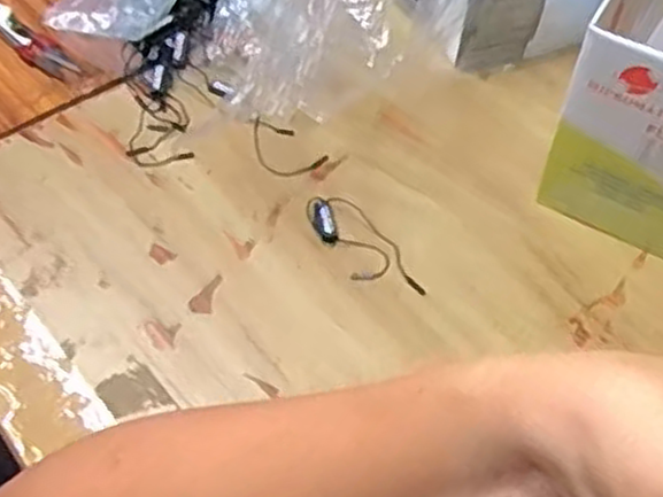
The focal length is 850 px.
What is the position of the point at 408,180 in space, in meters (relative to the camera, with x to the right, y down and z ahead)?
(0.049, -0.043, 0.535)

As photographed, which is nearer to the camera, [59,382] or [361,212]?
[59,382]

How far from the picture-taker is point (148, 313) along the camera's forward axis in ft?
1.533

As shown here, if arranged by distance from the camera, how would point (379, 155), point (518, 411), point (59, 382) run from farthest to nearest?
point (379, 155), point (59, 382), point (518, 411)

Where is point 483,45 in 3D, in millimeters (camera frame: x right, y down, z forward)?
(104, -140, 579)

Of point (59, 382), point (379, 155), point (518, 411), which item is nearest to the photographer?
point (518, 411)

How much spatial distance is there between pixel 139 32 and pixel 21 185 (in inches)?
5.26

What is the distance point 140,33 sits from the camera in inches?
22.43

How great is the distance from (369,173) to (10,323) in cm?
22.7

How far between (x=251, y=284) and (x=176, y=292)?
4.1 centimetres

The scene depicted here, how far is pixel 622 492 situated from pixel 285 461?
9.5cm

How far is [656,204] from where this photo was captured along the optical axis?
467 mm

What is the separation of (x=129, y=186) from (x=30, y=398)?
0.146 m

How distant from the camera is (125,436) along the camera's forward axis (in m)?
0.279

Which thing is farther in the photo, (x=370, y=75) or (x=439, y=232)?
(x=370, y=75)

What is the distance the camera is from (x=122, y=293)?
0.477 meters

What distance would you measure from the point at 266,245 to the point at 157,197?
0.251 feet

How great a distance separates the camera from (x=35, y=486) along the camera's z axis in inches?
11.10

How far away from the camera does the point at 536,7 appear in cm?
56.3

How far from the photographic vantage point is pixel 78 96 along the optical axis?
587 millimetres

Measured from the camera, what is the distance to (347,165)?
53.6cm

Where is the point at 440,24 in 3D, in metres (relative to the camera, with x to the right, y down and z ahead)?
(0.076, -0.156, 0.583)
